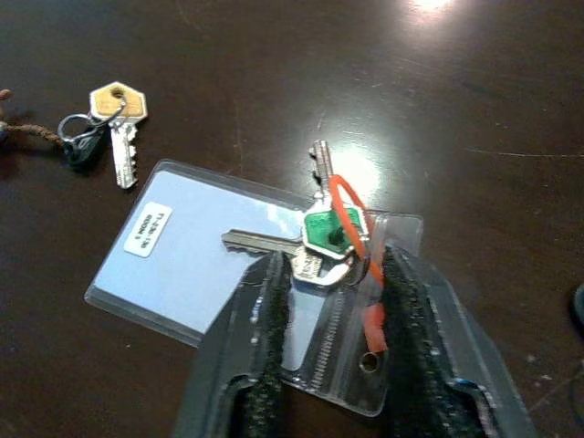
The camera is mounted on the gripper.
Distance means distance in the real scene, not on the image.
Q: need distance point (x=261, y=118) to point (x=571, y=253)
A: 122 millimetres
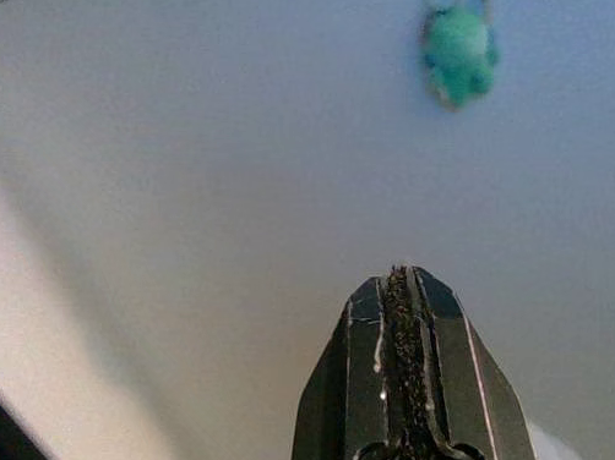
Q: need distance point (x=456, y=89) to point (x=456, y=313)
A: 418 millimetres
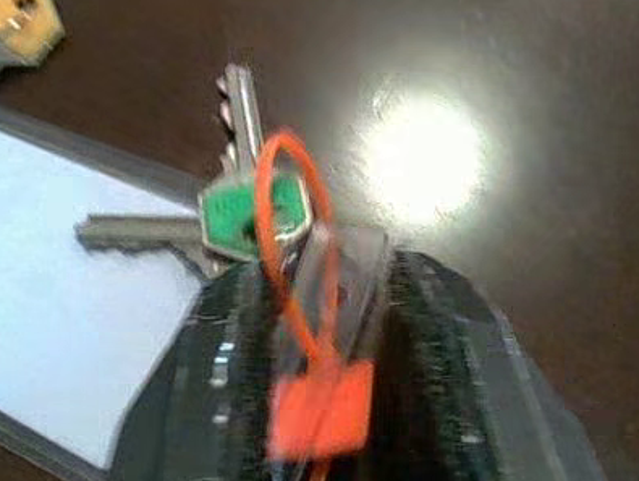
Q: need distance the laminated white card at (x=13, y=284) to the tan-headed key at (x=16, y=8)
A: 66 millimetres
